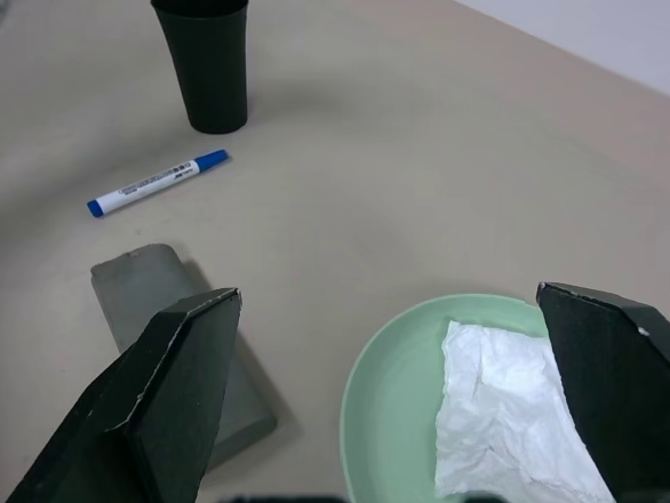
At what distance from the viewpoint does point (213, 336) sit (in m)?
0.086

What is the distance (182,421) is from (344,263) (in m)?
0.261

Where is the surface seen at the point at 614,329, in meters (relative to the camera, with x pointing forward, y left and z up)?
(0.075, -0.047, -0.013)

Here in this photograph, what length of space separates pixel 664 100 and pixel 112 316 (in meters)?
0.644

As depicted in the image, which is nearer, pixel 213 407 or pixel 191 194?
pixel 213 407

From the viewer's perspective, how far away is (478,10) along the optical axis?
2.270 ft

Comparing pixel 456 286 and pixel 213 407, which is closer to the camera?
pixel 213 407

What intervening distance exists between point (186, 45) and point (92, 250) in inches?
7.53

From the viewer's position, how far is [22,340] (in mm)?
281

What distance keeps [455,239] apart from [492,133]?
17.4 cm

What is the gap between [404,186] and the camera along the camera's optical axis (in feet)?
1.294

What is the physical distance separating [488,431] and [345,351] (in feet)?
0.304

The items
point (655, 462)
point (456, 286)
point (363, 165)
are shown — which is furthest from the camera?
point (363, 165)

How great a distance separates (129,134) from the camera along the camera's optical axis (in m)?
0.429

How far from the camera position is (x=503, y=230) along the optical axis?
0.370 m

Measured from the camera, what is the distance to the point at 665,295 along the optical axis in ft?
1.105

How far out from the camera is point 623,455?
0.073 meters

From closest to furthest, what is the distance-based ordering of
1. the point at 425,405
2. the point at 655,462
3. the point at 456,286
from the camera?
the point at 655,462
the point at 425,405
the point at 456,286

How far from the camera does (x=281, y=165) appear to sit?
406mm

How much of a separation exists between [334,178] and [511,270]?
165 millimetres

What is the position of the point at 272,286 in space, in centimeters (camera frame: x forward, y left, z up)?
(31.0, 4.3, -2.4)

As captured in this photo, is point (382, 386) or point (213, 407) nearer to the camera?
point (213, 407)

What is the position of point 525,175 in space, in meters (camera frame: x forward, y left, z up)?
(0.424, -0.180, 0.072)
